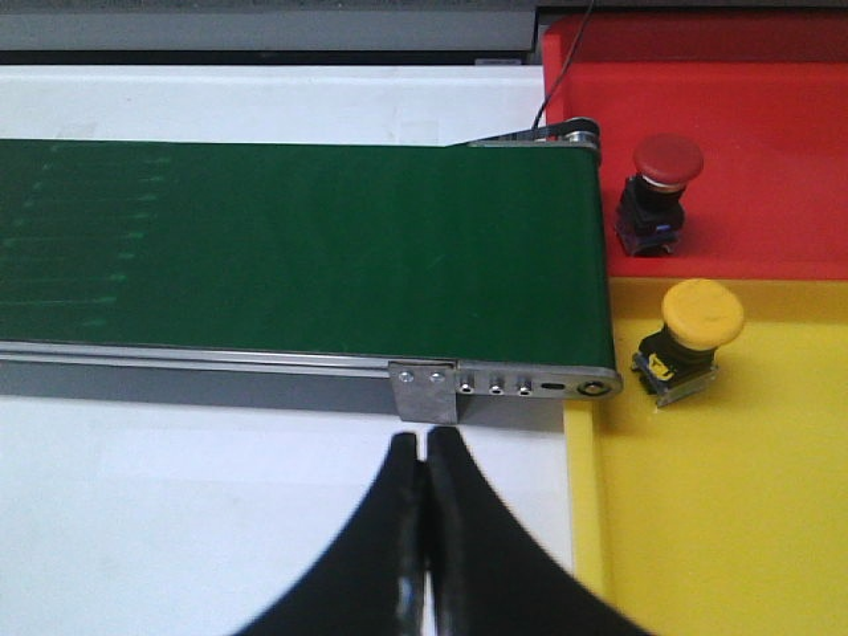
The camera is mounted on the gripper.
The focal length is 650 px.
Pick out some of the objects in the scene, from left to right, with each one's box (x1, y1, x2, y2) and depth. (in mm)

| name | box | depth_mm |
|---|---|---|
| green conveyor belt | [0, 140, 615, 368] | 355 |
| yellow bin | [566, 278, 848, 636] | 339 |
| red push button | [633, 134, 704, 189] | 374 |
| yellow push button | [661, 278, 745, 351] | 317 |

